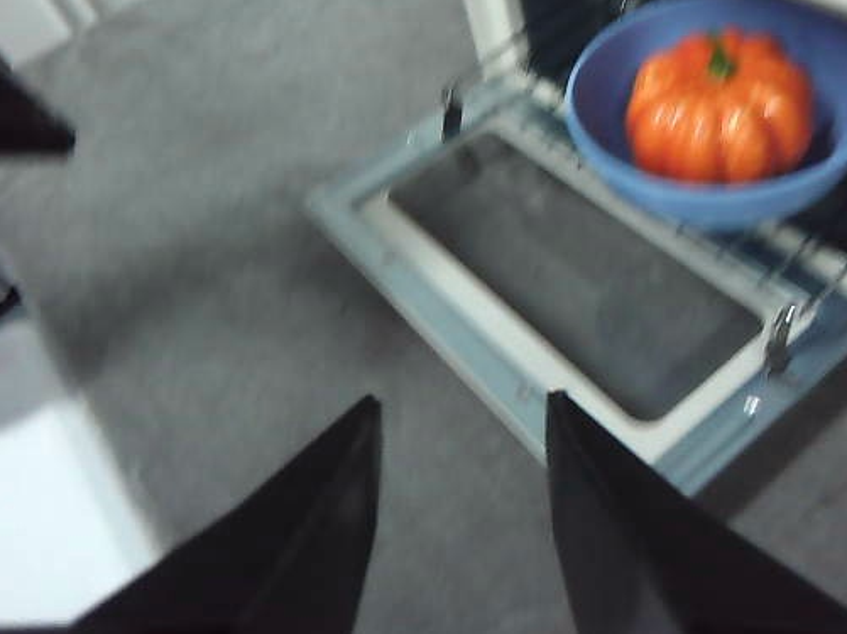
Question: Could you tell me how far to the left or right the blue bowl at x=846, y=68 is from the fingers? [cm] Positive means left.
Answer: -16.4

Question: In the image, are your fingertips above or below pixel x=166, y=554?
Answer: above

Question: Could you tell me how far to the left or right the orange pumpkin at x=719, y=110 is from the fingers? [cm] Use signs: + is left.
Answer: -11.0

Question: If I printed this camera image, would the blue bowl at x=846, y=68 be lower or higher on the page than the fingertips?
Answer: higher

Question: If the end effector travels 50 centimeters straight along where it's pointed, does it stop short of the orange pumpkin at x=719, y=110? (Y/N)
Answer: N

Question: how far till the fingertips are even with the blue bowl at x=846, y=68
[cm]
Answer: 22.5

